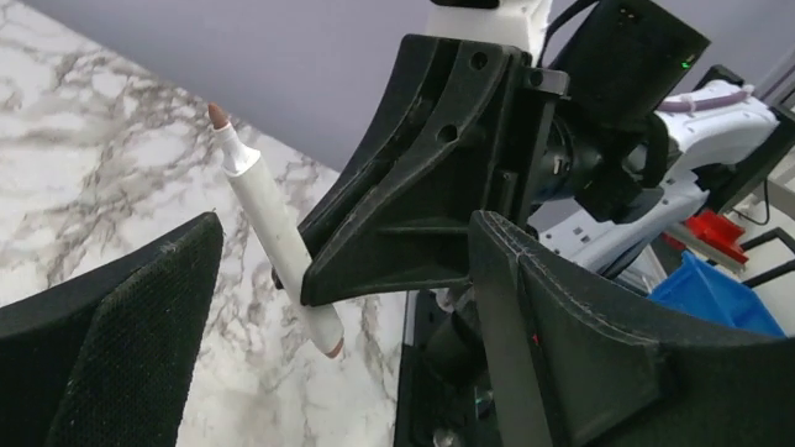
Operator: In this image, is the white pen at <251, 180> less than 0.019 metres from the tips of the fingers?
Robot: No
